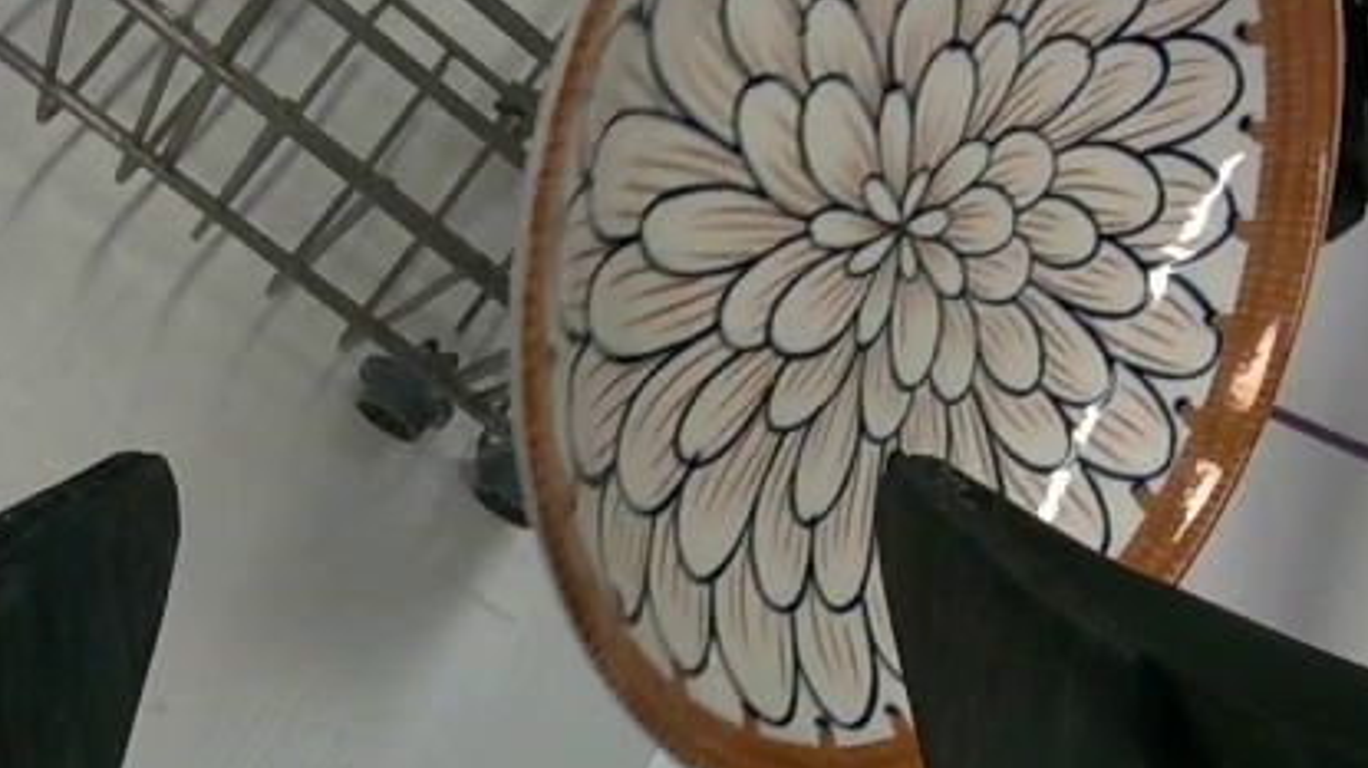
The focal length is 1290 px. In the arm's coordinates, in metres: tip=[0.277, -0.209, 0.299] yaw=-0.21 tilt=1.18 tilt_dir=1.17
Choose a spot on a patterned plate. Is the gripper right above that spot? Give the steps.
Patterned plate: at (964, 192)
Going straight down, the gripper lands at: (180, 614)
Offset right in the picture ≈ 0.109 m
Offset up in the picture ≈ 0.068 m
Picture right, in the arm's axes = (cos(yaw), sin(yaw)) = (cos(-0.21), sin(-0.21)) = (0.978, -0.208)
Picture up, in the arm's axes = (-sin(yaw), cos(yaw)) = (0.208, 0.978)
Move = offset right × picture right + offset up × picture up = 0.109 × (0.978, -0.208) + 0.068 × (0.208, 0.978) = (0.121, 0.044) m
Target = tip + move = (0.277, -0.209) + (0.121, 0.044) = (0.398, -0.165) m
Length of the move = √(0.121² + 0.044²) = 0.129 m
Lined up (within 0.02 m)? 0.129 ≥ 0.02, so no
